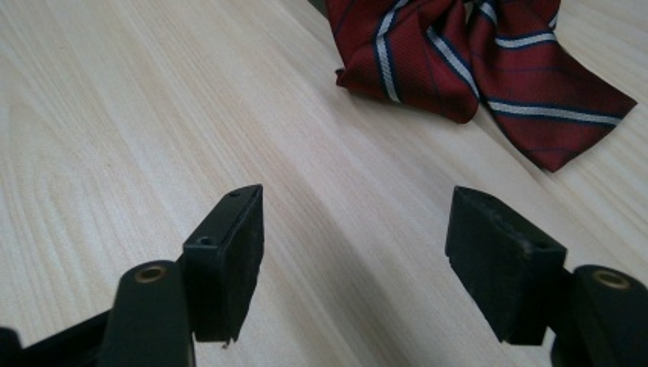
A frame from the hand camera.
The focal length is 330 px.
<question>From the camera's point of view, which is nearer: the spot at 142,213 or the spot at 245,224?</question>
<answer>It looks like the spot at 245,224 is nearer.</answer>
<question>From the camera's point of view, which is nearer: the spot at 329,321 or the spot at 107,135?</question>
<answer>It looks like the spot at 329,321 is nearer.</answer>
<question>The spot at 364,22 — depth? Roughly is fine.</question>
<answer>Looks like 146 mm.</answer>
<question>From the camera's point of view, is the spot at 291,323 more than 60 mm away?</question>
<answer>Yes.</answer>
